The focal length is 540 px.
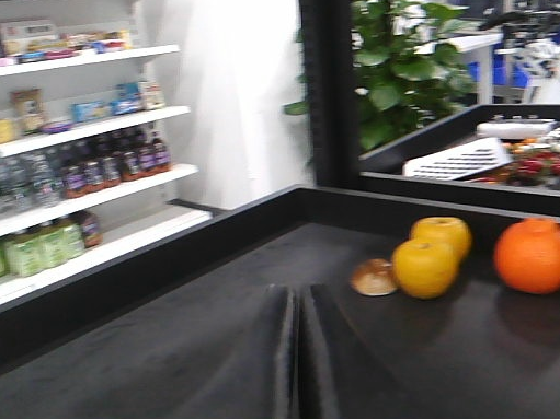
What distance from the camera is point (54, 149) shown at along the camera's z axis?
7.689 feet

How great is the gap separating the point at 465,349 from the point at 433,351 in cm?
3.4

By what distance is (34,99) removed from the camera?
2381mm

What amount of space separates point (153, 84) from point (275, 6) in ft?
2.31

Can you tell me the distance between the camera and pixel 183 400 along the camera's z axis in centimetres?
57.2

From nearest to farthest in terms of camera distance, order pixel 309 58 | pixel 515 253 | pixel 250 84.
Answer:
pixel 515 253 → pixel 309 58 → pixel 250 84

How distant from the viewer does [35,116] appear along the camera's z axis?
2.37m

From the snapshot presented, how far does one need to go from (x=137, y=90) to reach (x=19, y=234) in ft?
2.87

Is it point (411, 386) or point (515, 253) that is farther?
point (515, 253)

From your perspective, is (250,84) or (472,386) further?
(250,84)

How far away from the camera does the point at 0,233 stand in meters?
2.12

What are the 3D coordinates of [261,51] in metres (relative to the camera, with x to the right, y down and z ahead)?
(-0.083, -0.732, 2.494)

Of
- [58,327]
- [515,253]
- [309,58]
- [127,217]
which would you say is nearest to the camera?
[515,253]

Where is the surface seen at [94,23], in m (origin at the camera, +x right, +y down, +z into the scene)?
(-0.878, -0.889, 2.599)

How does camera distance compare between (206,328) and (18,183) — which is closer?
(206,328)

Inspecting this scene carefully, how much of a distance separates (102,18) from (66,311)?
223.8 centimetres

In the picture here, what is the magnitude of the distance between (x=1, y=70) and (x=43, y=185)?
482 mm

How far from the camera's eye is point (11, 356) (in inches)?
27.16

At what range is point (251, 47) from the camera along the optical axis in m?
2.46

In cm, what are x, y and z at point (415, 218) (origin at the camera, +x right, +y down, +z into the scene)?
(21.9, 1.4, 86.6)

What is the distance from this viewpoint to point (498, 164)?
1.06 metres

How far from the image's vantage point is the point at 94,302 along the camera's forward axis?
75.5 centimetres

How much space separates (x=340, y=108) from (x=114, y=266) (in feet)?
1.58
